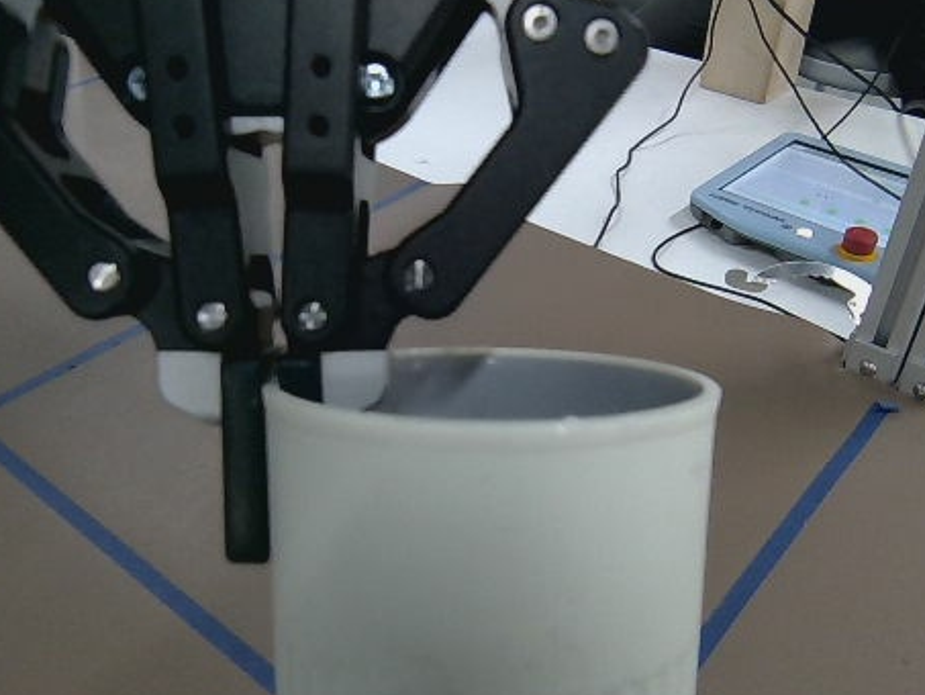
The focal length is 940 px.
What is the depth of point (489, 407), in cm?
20.6
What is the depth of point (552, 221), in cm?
95.0
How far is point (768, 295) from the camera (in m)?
0.83
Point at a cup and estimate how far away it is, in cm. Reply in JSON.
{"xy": [489, 510], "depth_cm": 14.6}
